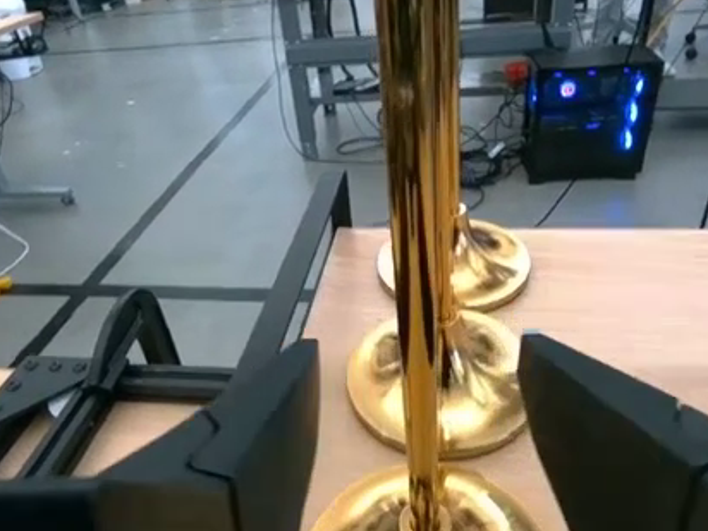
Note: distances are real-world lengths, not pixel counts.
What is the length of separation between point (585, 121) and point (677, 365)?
2305 millimetres

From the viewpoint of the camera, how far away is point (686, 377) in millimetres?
186

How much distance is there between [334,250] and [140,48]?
5419 mm

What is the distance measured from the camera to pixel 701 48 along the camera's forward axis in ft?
10.980

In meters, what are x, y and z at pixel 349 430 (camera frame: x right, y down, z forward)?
(-0.001, 0.054, 0.184)

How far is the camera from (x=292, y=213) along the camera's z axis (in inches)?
92.65

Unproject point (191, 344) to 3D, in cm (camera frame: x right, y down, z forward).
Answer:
(-50.7, 24.6, 174.8)

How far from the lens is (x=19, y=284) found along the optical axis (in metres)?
2.151

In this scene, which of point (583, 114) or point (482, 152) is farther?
point (482, 152)

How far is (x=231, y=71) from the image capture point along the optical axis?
410.4 cm

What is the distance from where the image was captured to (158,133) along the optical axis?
3.285 meters

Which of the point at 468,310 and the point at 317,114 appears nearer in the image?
the point at 468,310

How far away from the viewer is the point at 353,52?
8.217 feet

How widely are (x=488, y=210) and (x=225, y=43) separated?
341.4cm

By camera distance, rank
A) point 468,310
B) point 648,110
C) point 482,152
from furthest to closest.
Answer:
point 482,152 > point 648,110 > point 468,310

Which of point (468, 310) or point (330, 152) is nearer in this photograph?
point (468, 310)

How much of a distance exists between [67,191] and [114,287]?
2.902 ft

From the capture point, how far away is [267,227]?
228.1 centimetres

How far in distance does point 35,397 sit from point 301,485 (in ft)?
1.213

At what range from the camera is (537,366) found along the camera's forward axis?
0.096 meters

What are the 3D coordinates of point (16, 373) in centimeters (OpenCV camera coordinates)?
(-24.7, 7.9, 41.0)

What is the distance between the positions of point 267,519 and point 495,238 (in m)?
0.203

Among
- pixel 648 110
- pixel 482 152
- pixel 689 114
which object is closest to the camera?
pixel 648 110
